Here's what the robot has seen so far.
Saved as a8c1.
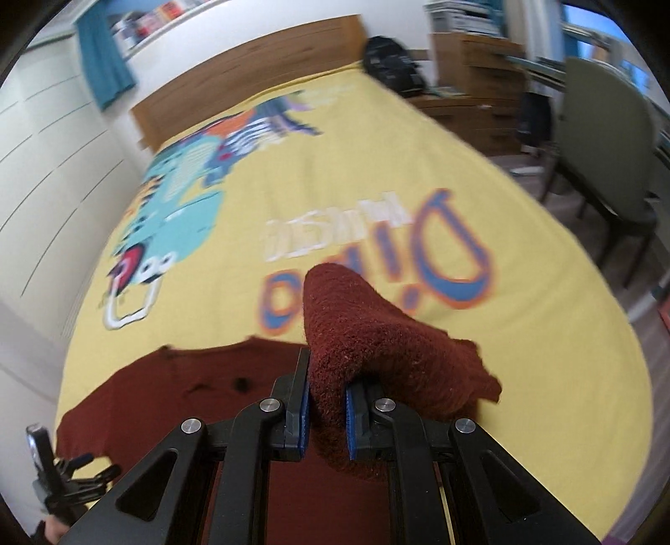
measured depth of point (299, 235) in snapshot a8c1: 0.45 m
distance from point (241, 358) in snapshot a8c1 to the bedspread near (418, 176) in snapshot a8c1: 0.48 m
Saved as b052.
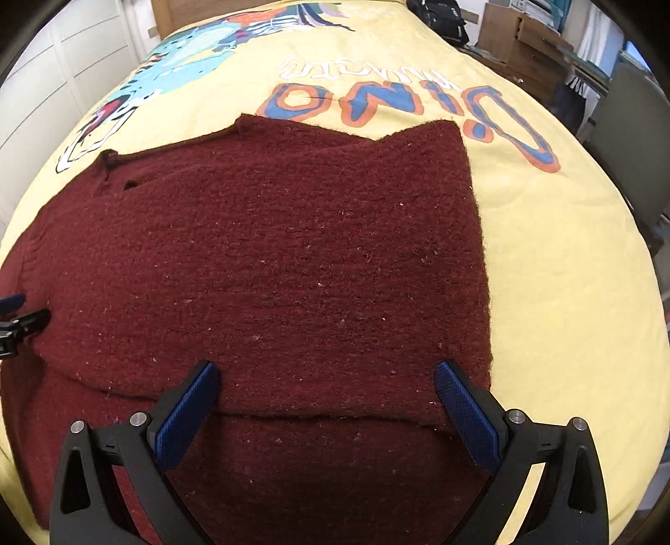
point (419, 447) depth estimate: 0.09 m
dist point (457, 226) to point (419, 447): 0.11 m
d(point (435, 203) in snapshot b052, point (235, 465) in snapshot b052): 0.16 m
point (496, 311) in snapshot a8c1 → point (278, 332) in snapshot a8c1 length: 0.29 m
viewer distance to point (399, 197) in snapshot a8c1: 0.46 m
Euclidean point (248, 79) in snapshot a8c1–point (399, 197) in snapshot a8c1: 1.31 m
